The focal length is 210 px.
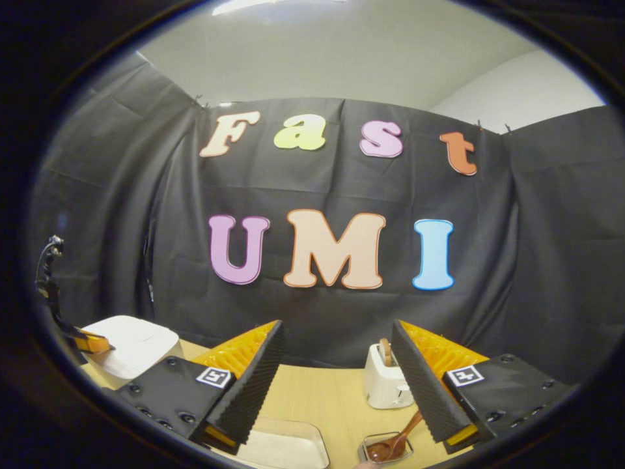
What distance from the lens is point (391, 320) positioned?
2.339 ft

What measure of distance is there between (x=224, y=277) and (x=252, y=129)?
799 mm

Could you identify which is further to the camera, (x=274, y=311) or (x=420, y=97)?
(x=420, y=97)

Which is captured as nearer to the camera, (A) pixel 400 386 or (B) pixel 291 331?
(A) pixel 400 386

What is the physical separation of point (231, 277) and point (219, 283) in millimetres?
68

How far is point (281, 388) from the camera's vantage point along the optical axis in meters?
0.468

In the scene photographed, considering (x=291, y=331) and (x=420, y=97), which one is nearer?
(x=291, y=331)

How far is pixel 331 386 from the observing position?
496 millimetres

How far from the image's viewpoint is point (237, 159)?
2.852ft

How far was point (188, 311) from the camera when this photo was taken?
76.8 cm

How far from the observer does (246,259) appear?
0.809 metres

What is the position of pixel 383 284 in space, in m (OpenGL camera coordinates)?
(0.266, -0.219, -0.744)

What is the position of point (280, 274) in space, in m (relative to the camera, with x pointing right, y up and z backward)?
(-0.124, -0.173, -0.785)

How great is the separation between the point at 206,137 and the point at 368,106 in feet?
2.897

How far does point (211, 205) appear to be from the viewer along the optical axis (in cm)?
84.3

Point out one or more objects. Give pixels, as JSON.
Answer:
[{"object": "bright ceiling light", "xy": [239, 6]}]

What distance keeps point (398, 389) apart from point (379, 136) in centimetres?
110.6

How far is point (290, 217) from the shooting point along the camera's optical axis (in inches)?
32.17
